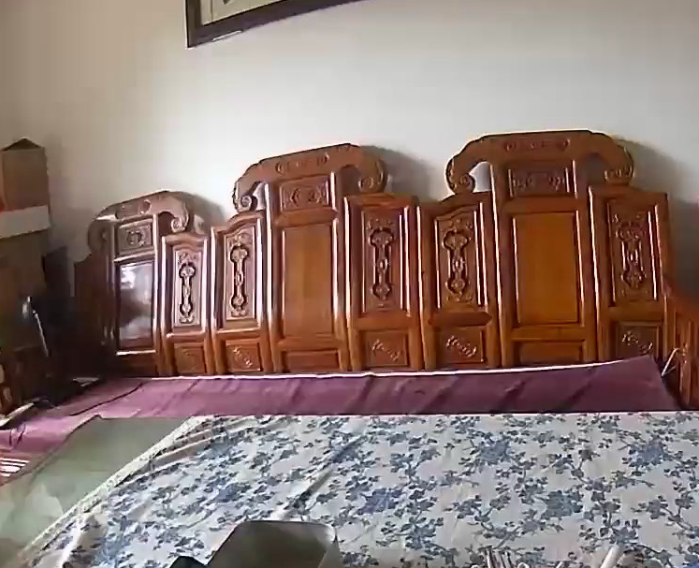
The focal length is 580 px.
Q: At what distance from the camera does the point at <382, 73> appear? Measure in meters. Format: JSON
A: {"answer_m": 1.69}
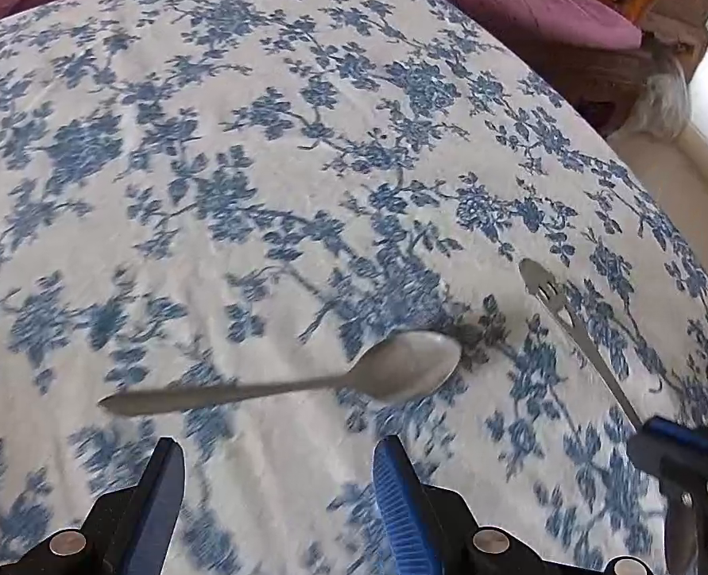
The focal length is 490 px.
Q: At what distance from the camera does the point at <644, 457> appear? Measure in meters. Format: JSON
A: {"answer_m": 0.17}
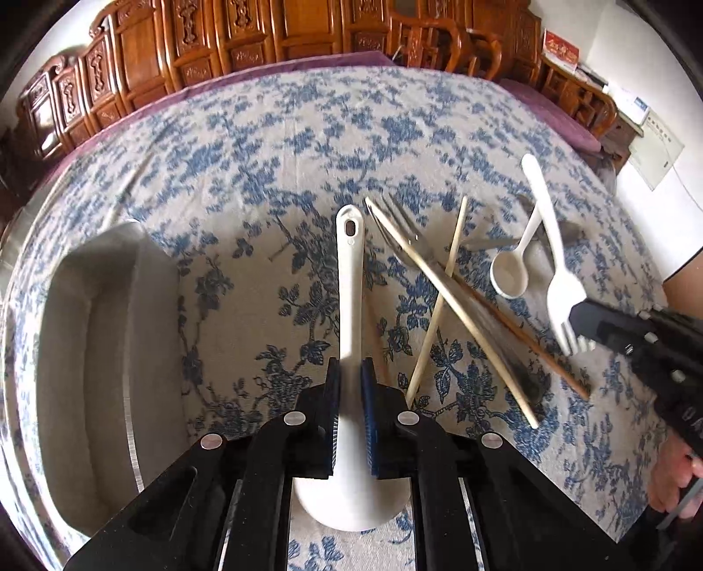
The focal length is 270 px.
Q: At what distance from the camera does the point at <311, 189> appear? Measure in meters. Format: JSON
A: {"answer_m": 0.21}
